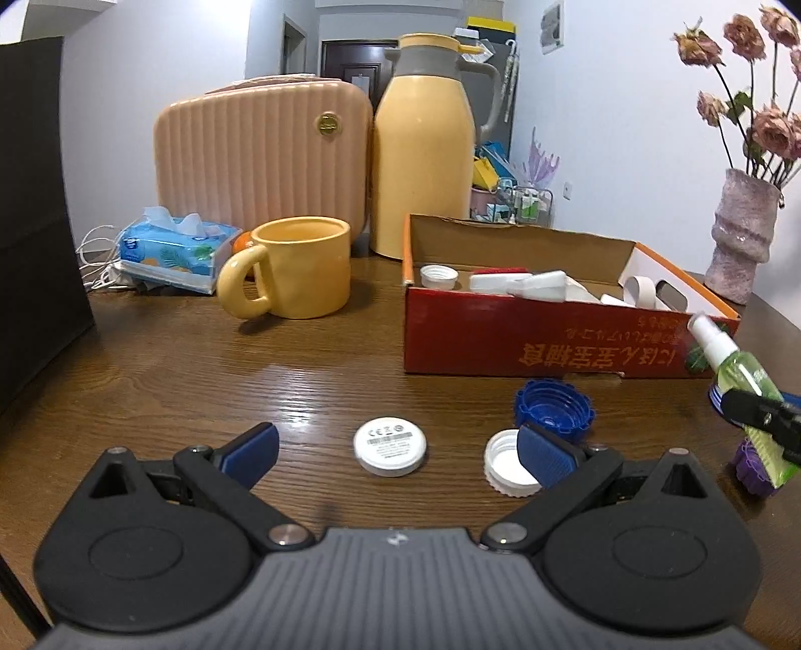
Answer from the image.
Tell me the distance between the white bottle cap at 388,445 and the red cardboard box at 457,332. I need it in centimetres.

About 9.5 centimetres apart.

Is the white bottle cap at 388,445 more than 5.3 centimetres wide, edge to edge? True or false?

False

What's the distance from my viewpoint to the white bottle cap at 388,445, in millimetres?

Maybe 206 millimetres.

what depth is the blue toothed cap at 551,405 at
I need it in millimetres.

238 millimetres.

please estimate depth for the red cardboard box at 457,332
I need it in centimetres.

It's about 25.8 centimetres away.

